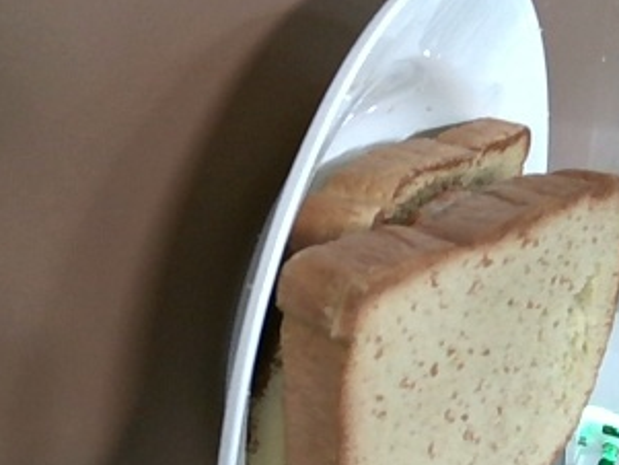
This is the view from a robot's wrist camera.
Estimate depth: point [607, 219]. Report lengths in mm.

233 millimeters

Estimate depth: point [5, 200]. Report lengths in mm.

132 millimeters

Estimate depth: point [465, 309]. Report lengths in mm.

183 millimeters

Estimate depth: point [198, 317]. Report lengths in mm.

188 millimeters

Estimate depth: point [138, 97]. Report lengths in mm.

156 millimeters

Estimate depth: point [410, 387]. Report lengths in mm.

174 millimeters

